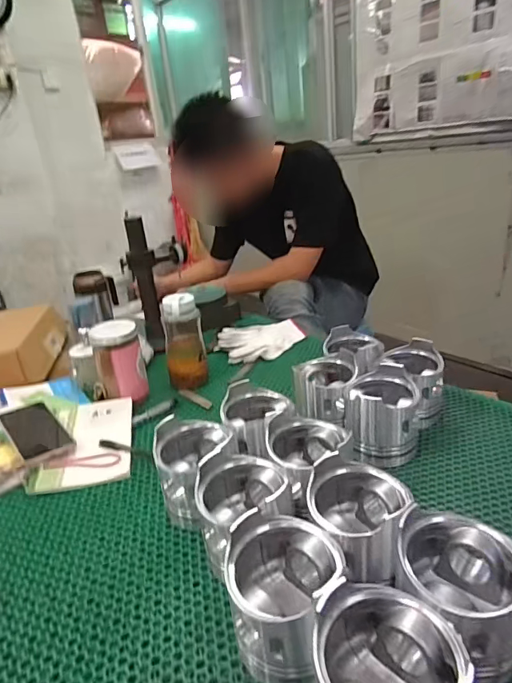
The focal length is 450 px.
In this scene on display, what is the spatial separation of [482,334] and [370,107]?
1.198m

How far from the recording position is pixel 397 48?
181.4 cm

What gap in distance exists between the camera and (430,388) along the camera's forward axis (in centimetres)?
68.1

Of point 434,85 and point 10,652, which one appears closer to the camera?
point 10,652

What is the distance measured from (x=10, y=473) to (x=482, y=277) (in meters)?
2.078

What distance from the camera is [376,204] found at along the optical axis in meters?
2.623

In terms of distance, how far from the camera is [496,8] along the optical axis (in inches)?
60.23

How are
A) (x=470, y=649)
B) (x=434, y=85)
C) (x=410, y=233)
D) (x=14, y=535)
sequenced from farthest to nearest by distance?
(x=410, y=233) > (x=434, y=85) > (x=14, y=535) > (x=470, y=649)

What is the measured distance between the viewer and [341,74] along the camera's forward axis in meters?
2.101

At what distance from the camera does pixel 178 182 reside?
135.2cm

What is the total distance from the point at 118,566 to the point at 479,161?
203.4 centimetres

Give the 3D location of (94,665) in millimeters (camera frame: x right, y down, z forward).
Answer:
(-149, 300, 414)

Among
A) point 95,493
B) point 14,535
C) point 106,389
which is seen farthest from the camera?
point 106,389

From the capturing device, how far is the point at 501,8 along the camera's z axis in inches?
59.87

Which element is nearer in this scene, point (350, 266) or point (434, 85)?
point (350, 266)

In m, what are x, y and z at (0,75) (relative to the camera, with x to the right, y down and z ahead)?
(-1.193, -1.242, 2.089)

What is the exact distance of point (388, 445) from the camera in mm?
634

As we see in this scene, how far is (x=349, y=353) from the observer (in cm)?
71.9

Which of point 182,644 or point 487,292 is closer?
point 182,644

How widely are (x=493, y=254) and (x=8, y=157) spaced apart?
92.74 inches

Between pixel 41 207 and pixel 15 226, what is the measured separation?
183mm

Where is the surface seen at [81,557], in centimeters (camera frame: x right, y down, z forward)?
(-20.7, 25.5, 52.9)

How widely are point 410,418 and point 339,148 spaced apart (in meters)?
1.950
